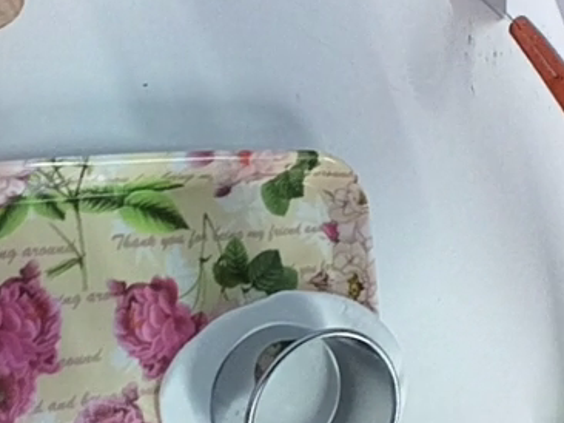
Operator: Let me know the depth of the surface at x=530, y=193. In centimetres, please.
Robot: Roughly 31.6 cm.
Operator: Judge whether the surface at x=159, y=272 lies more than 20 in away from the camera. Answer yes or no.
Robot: No
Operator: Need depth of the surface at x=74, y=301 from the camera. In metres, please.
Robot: Close to 0.162 m.
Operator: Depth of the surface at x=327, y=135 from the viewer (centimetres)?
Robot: Approximately 22.9 cm.
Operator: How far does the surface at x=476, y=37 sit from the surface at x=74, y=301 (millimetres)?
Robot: Estimated: 274 mm.
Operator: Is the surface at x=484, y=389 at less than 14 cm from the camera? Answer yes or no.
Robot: No
